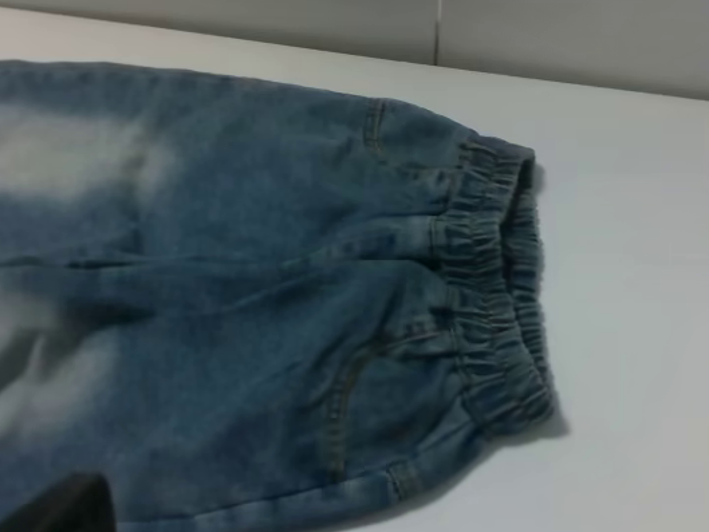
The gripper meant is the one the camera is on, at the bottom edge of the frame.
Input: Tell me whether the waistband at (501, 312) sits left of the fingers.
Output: no
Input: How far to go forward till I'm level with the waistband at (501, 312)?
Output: Approximately 33.8cm.
